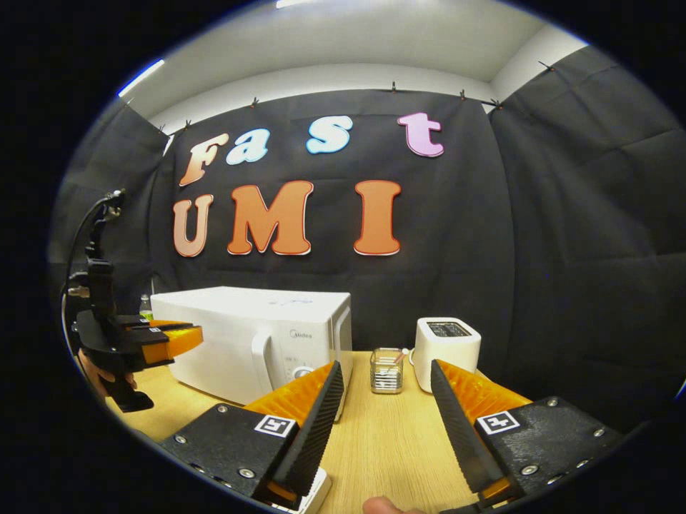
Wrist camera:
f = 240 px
> From where this photo was taken, how far away is the white toaster at (446, 343)? In mm, please.
About 370 millimeters.
> How far are the spot at (562, 267) and the white toaster at (446, 343) from each other? In mm, please.
About 482 millimeters.
> Estimate the distance from the camera to the spot at (311, 148). In mm, please.
About 791 millimeters.
> The spot at (224, 234) is how far from the spot at (215, 338)? In mm, please.
About 608 millimeters.
> Range to the spot at (224, 234)? In mm, please.
About 821 millimeters.
> need distance the spot at (311, 148) to the spot at (384, 358)
In mm, please.
About 844 millimeters.
> How far is the spot at (261, 252) from the spot at (273, 213)? In mm, please.
About 163 millimeters.
